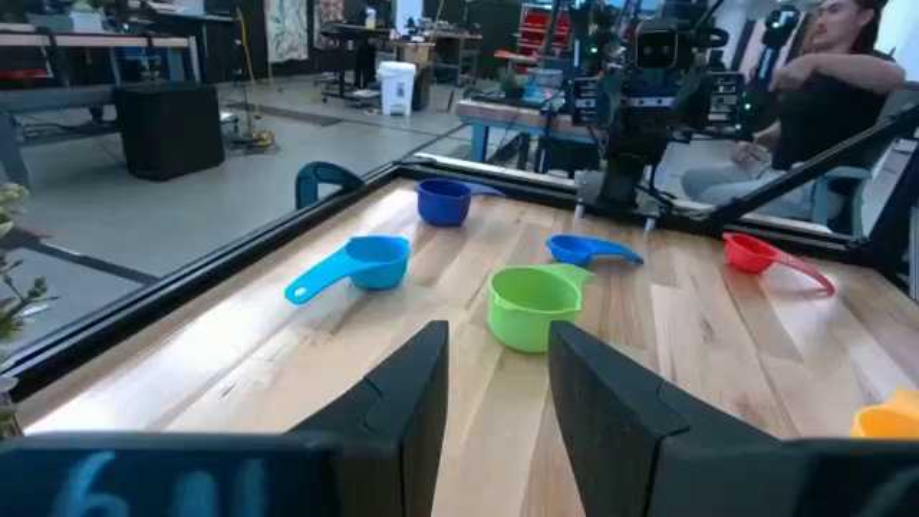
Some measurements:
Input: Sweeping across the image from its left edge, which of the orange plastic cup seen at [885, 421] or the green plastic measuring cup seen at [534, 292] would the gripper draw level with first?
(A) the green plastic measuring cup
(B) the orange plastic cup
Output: A
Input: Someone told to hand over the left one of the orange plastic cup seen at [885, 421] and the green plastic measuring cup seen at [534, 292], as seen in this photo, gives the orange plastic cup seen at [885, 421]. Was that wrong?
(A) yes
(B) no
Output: A
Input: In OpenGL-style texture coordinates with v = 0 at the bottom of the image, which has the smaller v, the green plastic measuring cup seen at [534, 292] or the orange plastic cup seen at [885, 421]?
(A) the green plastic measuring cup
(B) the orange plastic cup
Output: B
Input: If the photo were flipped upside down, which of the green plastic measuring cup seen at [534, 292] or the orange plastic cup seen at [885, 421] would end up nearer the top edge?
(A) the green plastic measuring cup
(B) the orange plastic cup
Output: B
